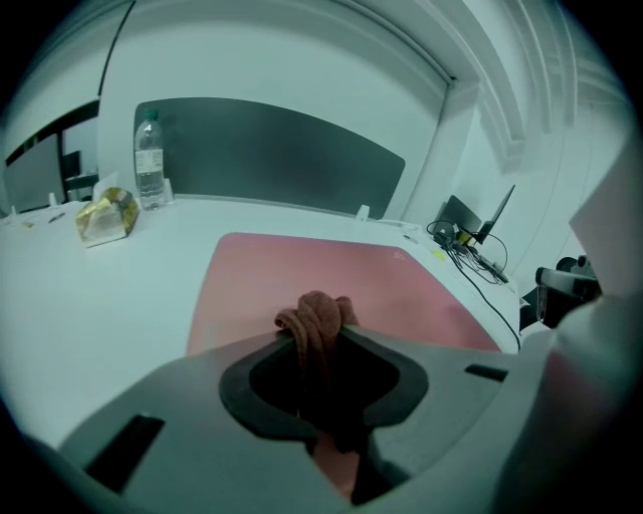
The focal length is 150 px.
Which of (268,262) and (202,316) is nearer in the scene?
(202,316)

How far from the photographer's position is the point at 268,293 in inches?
6.53

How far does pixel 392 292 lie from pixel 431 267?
240 mm

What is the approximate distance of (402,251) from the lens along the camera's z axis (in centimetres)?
38.8

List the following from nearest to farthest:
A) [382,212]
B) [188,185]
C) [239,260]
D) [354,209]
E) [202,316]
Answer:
[202,316] < [239,260] < [188,185] < [354,209] < [382,212]

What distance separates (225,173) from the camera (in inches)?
12.14

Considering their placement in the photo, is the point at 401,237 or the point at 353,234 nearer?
the point at 353,234

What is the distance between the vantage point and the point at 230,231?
0.817 feet

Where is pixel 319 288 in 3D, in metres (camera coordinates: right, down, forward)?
(-0.002, 0.044, 0.195)

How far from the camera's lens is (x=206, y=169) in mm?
285

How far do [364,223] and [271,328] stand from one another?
456 millimetres

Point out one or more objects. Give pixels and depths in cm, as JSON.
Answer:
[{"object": "bunched reddish cloth", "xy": [316, 310], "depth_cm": 10.6}]

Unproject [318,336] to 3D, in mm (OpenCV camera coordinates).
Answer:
(-2, 56, 97)

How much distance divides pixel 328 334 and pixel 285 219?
30.7 centimetres

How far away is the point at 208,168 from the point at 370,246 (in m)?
0.438

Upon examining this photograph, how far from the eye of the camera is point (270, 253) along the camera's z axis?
0.752ft

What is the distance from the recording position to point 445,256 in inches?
18.18

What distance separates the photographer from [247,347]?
0.073m
